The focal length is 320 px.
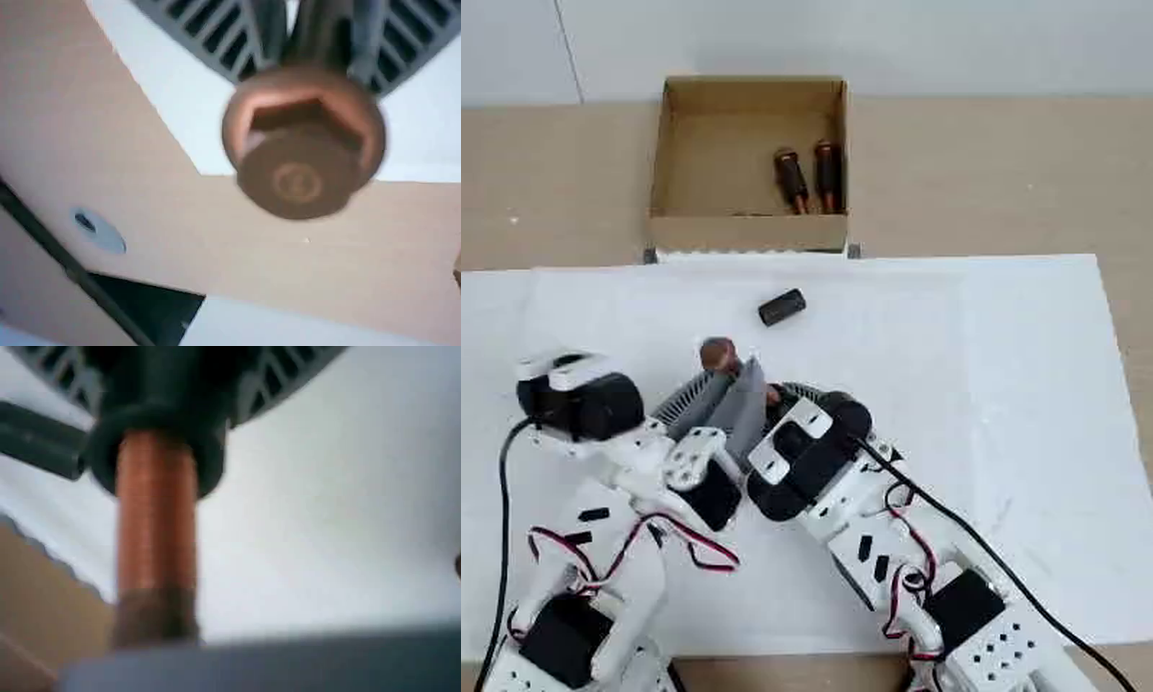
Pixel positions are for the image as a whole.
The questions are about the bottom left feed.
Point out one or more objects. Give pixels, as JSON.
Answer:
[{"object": "dark sleeve", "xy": [210, 469]}]

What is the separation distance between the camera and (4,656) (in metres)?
0.165
